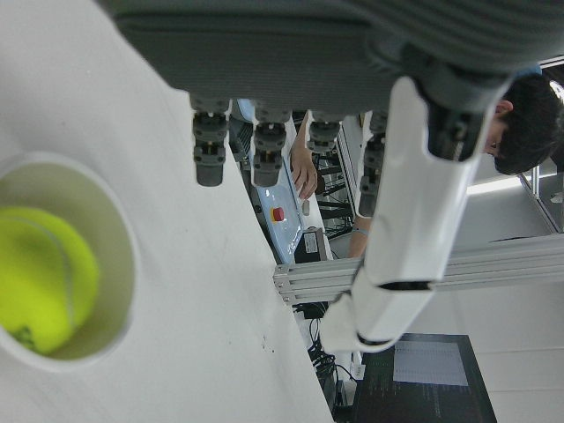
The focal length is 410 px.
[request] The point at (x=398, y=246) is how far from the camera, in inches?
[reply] 3.8
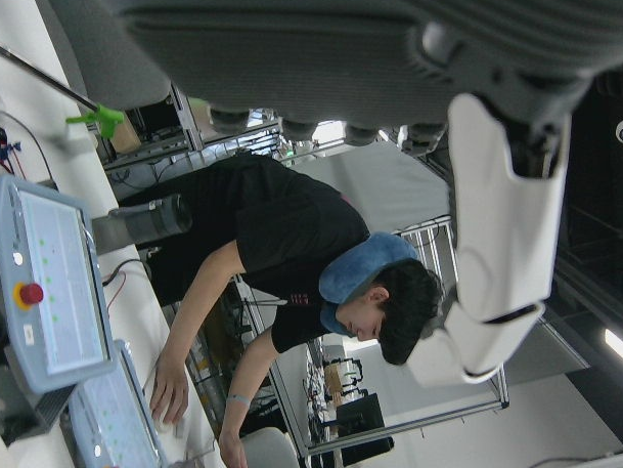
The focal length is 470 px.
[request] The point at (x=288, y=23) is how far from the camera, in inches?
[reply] 3.6
